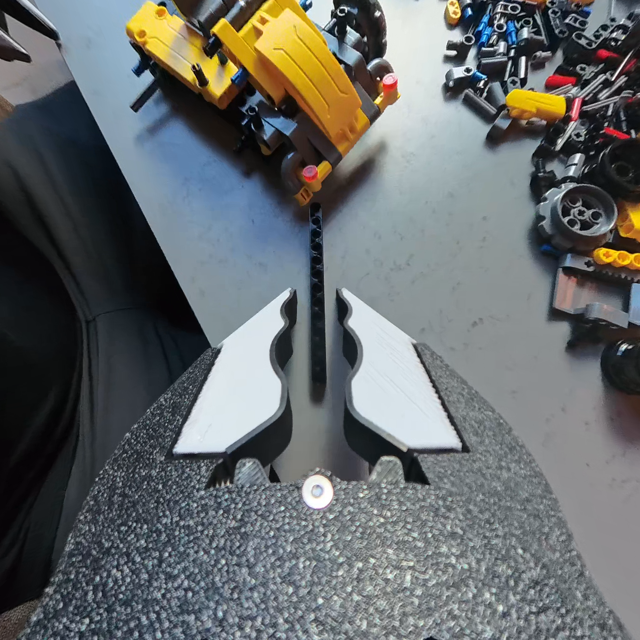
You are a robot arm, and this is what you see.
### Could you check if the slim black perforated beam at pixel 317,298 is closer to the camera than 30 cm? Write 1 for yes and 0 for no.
1

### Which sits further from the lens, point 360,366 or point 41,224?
Measured from the camera, the farther of point 41,224 and point 360,366 is point 41,224.

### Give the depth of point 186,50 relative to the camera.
Point 186,50 appears at a camera distance of 14.5 cm.

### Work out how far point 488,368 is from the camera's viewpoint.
In this image, the depth of point 488,368 is roughly 14.6 cm.

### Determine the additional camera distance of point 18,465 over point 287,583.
In this image, point 18,465 is behind point 287,583 by roughly 14.2 cm.

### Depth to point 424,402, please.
In camera coordinates, point 424,402 has a depth of 7.5 cm.

